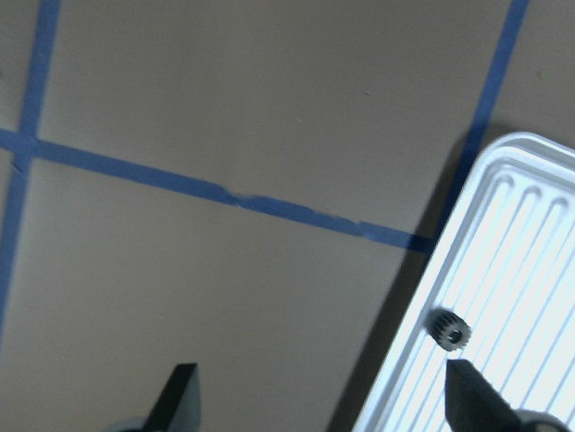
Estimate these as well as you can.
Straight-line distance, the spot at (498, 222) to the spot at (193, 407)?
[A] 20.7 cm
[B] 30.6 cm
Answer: A
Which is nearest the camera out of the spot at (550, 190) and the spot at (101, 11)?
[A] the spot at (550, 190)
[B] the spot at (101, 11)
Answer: B
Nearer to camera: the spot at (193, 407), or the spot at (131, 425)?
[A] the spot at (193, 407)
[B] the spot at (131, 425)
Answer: A
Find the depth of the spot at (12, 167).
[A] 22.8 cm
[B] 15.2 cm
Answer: A
